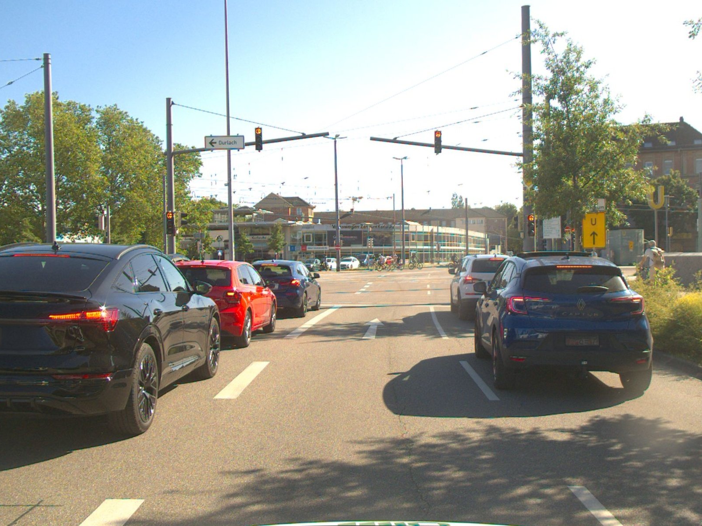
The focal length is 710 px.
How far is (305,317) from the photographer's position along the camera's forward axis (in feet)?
61.2

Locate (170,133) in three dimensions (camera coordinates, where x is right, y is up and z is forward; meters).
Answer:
(-6.89, 4.73, 27.01)

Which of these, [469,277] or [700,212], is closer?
[469,277]

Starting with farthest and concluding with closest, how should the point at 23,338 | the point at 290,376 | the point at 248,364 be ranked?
the point at 248,364 > the point at 290,376 > the point at 23,338

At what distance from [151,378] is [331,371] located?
3633 mm

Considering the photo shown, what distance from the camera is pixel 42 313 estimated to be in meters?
5.43

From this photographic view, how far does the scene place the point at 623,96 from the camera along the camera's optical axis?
1878 centimetres

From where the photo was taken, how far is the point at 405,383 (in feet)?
28.8

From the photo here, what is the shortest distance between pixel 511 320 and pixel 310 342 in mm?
5580

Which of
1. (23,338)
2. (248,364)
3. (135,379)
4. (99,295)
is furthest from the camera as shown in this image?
(248,364)

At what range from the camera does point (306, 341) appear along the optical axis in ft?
42.5

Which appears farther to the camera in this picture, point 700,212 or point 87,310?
point 700,212

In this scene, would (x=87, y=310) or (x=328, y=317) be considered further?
(x=328, y=317)

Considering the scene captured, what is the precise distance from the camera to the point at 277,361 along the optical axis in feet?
34.4

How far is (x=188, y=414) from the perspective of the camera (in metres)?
6.88

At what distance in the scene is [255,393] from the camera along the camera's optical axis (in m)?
8.05

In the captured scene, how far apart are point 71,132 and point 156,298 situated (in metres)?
77.6

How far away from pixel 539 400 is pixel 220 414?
343 centimetres

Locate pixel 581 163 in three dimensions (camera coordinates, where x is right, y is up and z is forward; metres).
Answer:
(6.22, 2.55, 19.02)

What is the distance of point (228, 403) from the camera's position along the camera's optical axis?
7.55 metres

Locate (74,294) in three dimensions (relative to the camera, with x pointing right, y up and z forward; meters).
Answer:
(-2.14, -0.23, 5.52)

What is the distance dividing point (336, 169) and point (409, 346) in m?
64.3

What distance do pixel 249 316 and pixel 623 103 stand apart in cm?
1162
